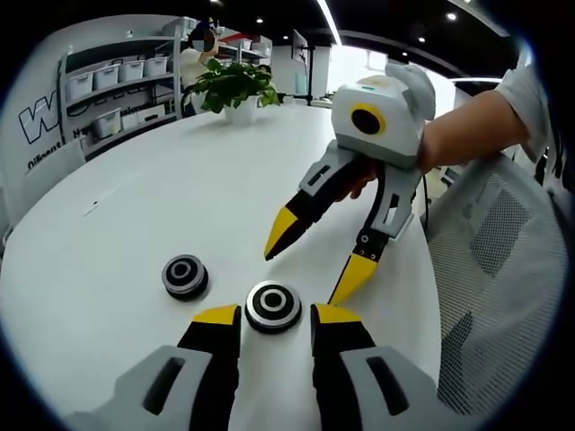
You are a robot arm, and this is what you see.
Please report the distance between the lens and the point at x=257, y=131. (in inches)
23.9

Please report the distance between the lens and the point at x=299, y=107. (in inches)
54.4

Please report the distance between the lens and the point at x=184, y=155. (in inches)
16.6

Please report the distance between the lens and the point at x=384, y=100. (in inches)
3.6

